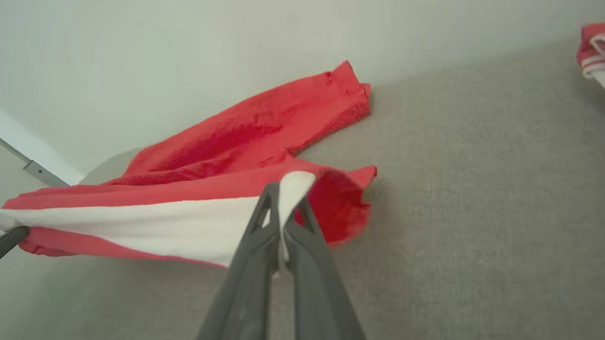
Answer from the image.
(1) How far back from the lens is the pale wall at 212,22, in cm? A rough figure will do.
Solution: It's roughly 48 cm from the lens.
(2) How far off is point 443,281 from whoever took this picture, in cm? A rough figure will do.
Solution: Depth: 16 cm.
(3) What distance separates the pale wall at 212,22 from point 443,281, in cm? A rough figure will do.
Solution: That's roughly 50 cm.
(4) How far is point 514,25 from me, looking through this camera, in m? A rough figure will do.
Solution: 0.36 m.
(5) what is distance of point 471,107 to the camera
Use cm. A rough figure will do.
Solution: The camera is 27 cm from point 471,107.
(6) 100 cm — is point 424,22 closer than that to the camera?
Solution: Yep.
